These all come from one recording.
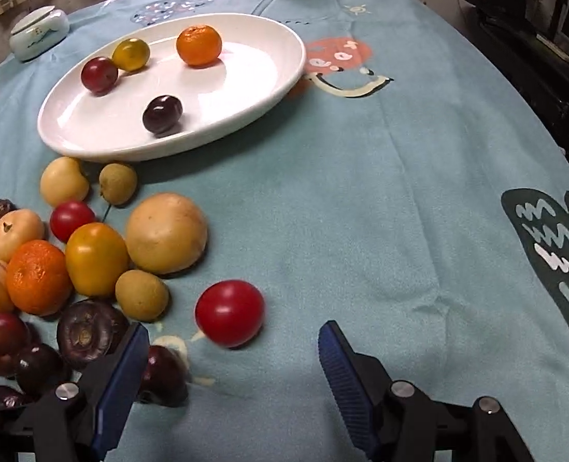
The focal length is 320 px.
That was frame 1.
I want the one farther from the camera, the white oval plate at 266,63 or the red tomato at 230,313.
white oval plate
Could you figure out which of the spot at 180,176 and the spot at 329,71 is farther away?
spot at 329,71
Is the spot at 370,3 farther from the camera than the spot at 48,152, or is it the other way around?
spot at 370,3
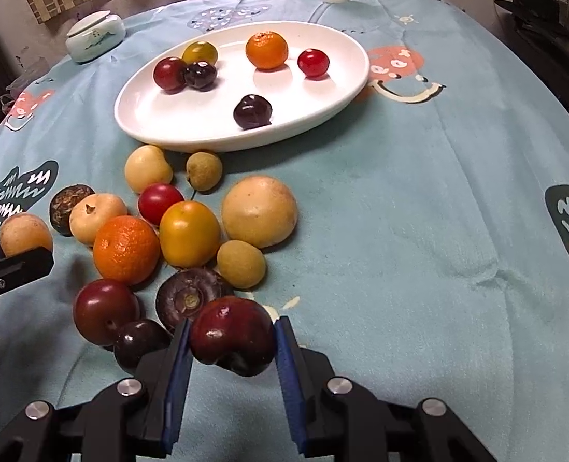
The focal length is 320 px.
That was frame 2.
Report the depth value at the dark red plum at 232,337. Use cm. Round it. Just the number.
10
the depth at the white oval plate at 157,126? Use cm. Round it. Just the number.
28
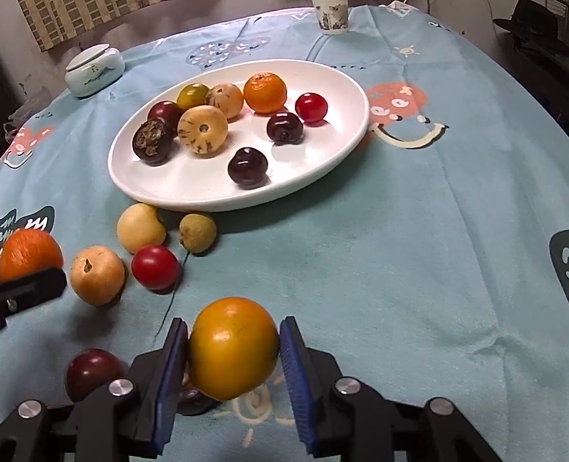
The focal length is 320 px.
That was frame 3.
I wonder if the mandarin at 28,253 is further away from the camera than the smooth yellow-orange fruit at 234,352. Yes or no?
yes
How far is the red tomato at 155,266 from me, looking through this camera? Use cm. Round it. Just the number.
19
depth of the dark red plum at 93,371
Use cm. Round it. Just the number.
14
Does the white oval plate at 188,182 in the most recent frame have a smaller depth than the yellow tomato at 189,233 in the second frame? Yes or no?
no
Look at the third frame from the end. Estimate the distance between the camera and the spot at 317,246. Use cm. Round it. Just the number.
17
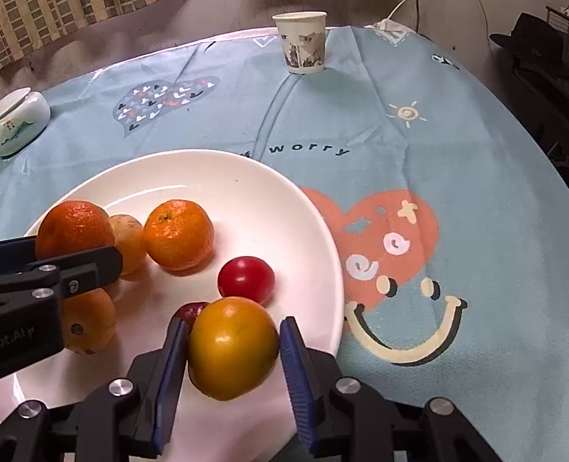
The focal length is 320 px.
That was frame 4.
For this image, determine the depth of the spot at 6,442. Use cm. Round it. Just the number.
4
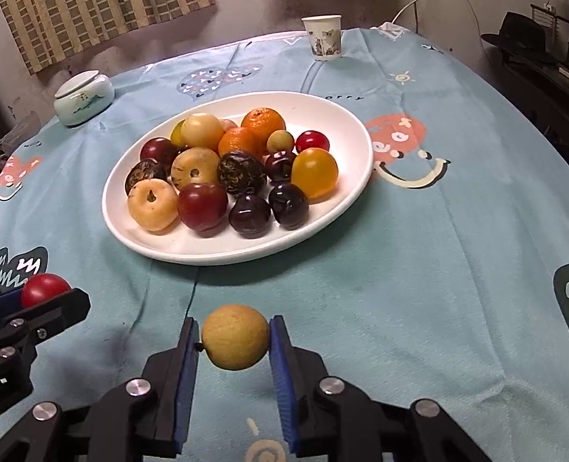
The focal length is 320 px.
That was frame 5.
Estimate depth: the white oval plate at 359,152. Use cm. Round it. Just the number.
27
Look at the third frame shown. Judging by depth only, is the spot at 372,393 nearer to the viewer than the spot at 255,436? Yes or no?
yes
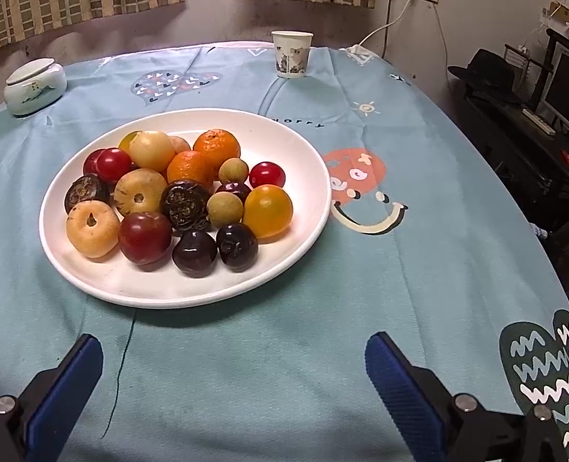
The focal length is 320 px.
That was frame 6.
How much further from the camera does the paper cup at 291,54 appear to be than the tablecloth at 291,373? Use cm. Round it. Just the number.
31
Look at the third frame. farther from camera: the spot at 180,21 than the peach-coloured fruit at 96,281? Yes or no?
yes
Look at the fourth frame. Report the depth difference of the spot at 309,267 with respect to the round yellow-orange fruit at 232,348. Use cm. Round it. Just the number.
8
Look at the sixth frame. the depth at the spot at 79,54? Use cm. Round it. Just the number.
95
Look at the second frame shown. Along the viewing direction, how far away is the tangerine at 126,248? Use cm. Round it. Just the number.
17
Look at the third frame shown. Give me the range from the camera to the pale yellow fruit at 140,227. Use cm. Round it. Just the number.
21
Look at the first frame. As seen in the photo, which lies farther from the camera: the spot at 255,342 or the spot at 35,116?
spot at 35,116
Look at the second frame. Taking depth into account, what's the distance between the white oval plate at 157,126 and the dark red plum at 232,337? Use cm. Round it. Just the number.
25
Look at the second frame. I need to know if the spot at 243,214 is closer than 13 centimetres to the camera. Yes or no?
no
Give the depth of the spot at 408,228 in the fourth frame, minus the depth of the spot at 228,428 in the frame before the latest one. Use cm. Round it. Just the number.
6
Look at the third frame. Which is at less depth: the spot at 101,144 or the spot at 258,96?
spot at 258,96
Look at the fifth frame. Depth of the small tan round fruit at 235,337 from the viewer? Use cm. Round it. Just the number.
11
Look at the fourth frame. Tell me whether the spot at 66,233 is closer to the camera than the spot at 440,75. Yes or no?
yes
